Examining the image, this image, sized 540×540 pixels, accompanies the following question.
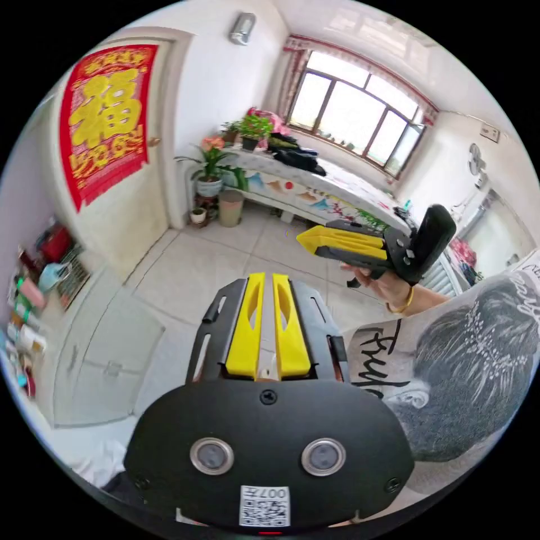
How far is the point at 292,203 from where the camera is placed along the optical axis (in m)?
1.751

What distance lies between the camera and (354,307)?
61.49 inches

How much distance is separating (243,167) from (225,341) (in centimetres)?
190.3

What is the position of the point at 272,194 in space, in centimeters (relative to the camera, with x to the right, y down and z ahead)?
(-0.5, -91.2, 171.3)

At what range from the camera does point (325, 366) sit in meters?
0.061

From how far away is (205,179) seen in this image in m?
1.383

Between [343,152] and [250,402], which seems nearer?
[250,402]

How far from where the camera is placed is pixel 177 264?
1.355m

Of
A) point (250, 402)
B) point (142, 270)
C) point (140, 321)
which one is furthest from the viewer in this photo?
point (142, 270)

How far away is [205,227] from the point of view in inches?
67.37

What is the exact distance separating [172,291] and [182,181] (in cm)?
105.6

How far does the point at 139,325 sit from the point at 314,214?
6.869 feet

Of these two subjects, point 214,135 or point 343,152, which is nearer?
point 214,135

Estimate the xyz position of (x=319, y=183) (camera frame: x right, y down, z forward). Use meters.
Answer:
(0.495, -0.944, 1.471)

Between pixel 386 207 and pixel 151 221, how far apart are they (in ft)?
9.583

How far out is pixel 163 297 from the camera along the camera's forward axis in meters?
1.142

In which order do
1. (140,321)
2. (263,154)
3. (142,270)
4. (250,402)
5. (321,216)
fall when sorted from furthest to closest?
(321,216)
(263,154)
(142,270)
(140,321)
(250,402)

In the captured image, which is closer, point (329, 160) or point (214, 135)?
point (214, 135)

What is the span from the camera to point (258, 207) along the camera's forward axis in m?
2.164

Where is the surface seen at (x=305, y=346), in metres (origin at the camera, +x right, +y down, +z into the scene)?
(0.016, 0.035, 0.070)

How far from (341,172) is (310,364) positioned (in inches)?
124.49

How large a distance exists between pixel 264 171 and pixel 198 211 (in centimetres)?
84.4

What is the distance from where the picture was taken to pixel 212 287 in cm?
131.7
